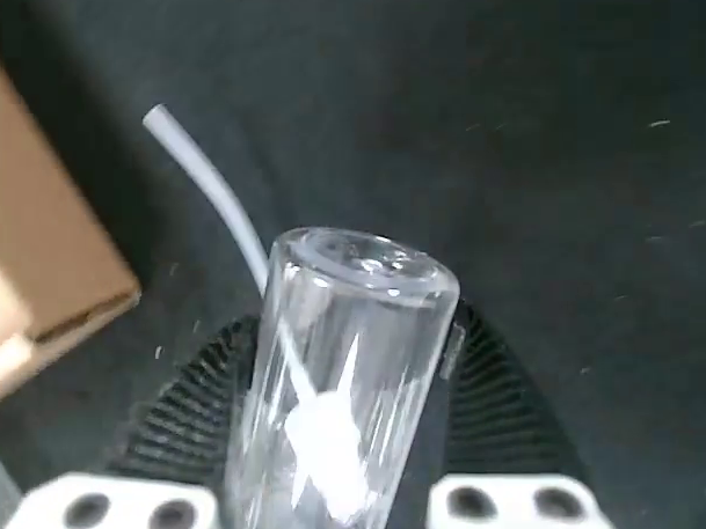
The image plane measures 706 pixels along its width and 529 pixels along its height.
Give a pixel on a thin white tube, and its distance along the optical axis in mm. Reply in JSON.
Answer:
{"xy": [210, 186], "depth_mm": 177}

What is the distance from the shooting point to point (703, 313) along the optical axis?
150 mm

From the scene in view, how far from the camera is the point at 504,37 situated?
14.3 cm

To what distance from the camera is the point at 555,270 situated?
15.7 centimetres

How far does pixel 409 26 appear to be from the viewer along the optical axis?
0.148m

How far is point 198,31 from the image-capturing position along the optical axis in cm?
16.4

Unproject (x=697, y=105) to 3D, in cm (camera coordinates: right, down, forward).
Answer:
(8.9, -4.1, 13.6)

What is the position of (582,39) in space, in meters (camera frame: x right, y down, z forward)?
(0.060, -0.059, 0.139)

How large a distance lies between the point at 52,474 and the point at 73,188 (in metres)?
0.140

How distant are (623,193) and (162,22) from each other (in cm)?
14.8

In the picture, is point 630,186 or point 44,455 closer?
point 630,186

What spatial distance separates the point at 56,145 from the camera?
7.43 inches

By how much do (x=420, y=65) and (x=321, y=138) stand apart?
0.036 meters

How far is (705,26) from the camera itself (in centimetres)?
13.1

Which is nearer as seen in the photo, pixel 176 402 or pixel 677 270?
pixel 176 402

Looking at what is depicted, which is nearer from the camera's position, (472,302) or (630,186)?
(630,186)

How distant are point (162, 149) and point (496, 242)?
0.114 metres

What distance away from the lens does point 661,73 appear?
0.447 feet
